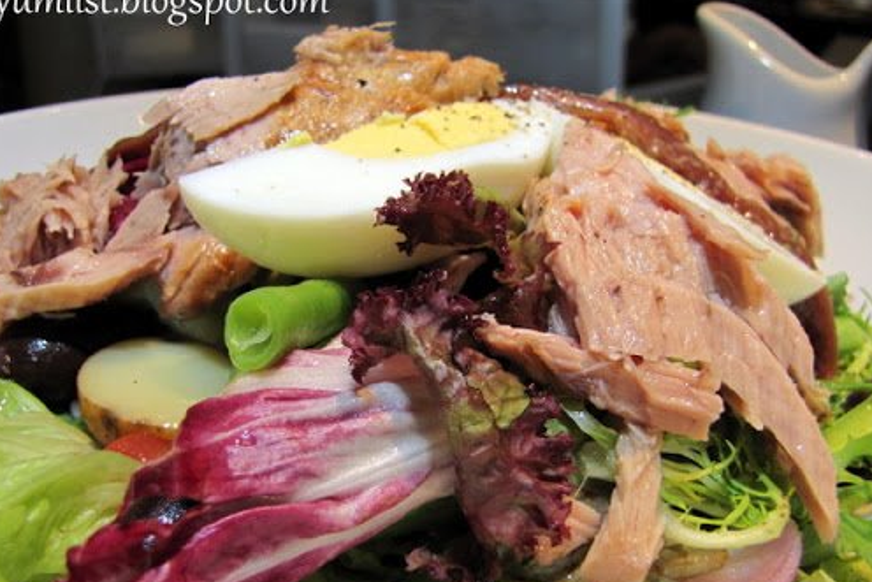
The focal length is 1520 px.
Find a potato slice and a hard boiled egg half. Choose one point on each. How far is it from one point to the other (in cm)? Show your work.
Potato slice: at (146, 385), depth ≈ 22.7 cm
Hard boiled egg half: at (361, 178), depth ≈ 21.8 cm
Gap in the image plane ≈ 4.4 cm
Depth gap = 22.7 − 21.8 = 0.9 cm
Distance = √(gap in the image plane² + depth gap²) = √(4.4² + 0.9²) = 4.5 cm
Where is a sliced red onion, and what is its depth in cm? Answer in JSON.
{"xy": [737, 581], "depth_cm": 20.3}
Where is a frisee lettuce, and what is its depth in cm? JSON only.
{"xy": [763, 493], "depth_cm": 20.6}
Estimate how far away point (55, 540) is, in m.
0.19
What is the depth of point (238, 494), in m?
0.18
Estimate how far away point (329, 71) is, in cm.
25.1
